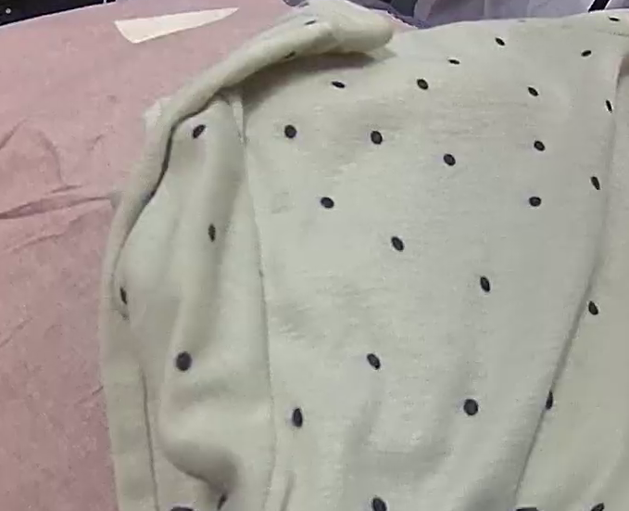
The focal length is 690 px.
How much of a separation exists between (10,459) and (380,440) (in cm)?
15.1

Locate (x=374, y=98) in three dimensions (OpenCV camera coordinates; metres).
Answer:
(0.015, -0.041, 0.174)

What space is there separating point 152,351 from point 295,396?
0.109ft

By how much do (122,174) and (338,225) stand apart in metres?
0.129

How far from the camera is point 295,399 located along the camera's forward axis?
132 mm

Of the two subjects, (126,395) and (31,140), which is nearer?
(126,395)

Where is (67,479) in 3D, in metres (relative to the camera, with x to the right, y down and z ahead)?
(-0.084, 0.073, 0.211)

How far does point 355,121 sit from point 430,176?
0.078ft

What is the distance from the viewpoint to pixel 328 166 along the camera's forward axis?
16.3 cm

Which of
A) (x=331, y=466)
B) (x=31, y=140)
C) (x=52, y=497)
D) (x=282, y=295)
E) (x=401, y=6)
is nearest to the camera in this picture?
(x=331, y=466)

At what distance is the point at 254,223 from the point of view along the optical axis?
0.504 ft

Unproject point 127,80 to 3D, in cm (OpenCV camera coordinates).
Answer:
(-8.4, -8.0, 29.4)

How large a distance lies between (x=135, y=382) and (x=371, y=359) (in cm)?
5.3

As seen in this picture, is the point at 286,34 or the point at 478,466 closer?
the point at 478,466

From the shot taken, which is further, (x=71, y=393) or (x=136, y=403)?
(x=71, y=393)

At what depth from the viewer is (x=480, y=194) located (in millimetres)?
162

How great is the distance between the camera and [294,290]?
145 millimetres

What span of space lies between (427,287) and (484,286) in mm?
13

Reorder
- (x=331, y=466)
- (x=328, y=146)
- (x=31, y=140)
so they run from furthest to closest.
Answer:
1. (x=31, y=140)
2. (x=328, y=146)
3. (x=331, y=466)

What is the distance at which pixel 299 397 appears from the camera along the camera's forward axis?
0.433 feet

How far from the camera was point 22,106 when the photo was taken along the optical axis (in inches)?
11.30

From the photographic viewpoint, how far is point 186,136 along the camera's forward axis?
16.2 cm

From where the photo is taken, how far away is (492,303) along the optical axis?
0.146 meters
